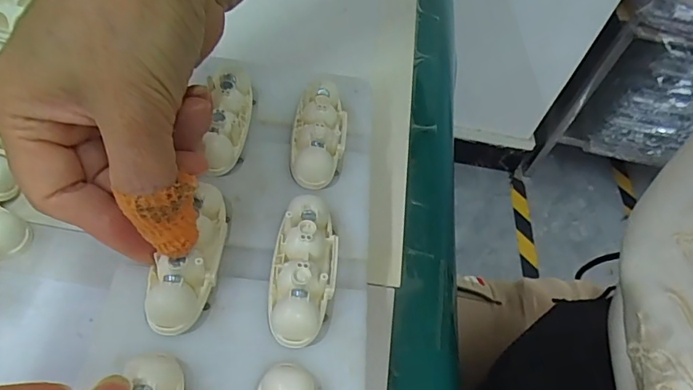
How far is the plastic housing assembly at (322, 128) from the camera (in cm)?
23.4
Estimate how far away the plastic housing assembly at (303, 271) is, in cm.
19.3
